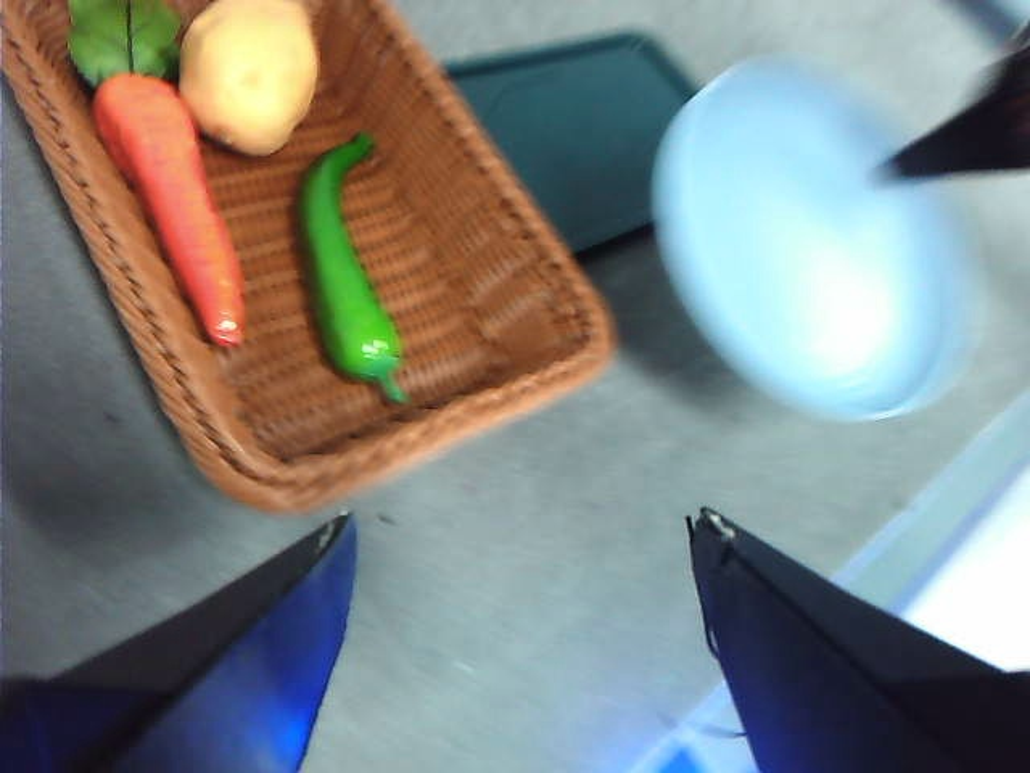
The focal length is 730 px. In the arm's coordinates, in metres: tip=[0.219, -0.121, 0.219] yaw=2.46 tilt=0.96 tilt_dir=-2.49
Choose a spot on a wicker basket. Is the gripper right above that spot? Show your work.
Wicker basket: pixel (531, 274)
Spot straight below the gripper: (365, 729)
Offset right in the image: about 0.053 m
Offset up in the image: about 0.203 m
Image right, in the arm's axes = (cos(yaw), sin(yaw)) = (cos(2.46), sin(2.46)) = (-0.777, 0.630)
Image up, in the arm's axes = (-sin(yaw), cos(yaw)) = (-0.630, -0.777)
Move = offset right * image right + offset up * image up = 0.053 * (-0.777, 0.630) + 0.203 * (-0.630, -0.777) = (-0.169, -0.124) m
Target = tip + move = (0.219, -0.121) + (-0.169, -0.124) = (0.050, -0.245) m
Distance to move = sqrt((-0.169)^2 + (-0.124)^2) = 0.210 m
Lined up (within 0.02 m)? 0.210 >= 0.02, so no
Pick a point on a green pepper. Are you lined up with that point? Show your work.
Green pepper: pixel (345, 271)
Spot straight below the gripper: (365, 729)
Offset right in the image: about -0.037 m
Offset up in the image: about 0.187 m
Image right, in the arm's axes = (cos(yaw), sin(yaw)) = (cos(2.46), sin(2.46)) = (-0.777, 0.630)
Image up, in the arm's axes = (-sin(yaw), cos(yaw)) = (-0.630, -0.777)
Move = offset right * image right + offset up * image up = -0.037 * (-0.777, 0.630) + 0.187 * (-0.630, -0.777) = (-0.089, -0.169) m
Target = tip + move = (0.219, -0.121) + (-0.089, -0.169) = (0.130, -0.290) m
Distance to move = sqrt((-0.089)^2 + (-0.169)^2) = 0.191 m
Lined up (within 0.02 m)? 0.191 >= 0.02, so no
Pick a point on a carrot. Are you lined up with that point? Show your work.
Carrot: pixel (168, 161)
Spot straight below the gripper: (365, 729)
Offset right in the image: about -0.119 m
Offset up in the image: about 0.221 m
Image right, in the arm's axes = (cos(yaw), sin(yaw)) = (cos(2.46), sin(2.46)) = (-0.777, 0.630)
Image up, in the arm's axes = (-sin(yaw), cos(yaw)) = (-0.630, -0.777)
Move = offset right * image right + offset up * image up = -0.119 * (-0.777, 0.630) + 0.221 * (-0.630, -0.777) = (-0.047, -0.247) m
Target = tip + move = (0.219, -0.121) + (-0.047, -0.247) = (0.172, -0.368) m
Distance to move = sqrt((-0.047)^2 + (-0.247)^2) = 0.251 m
Lined up (within 0.02 m)? 0.251 >= 0.02, so no
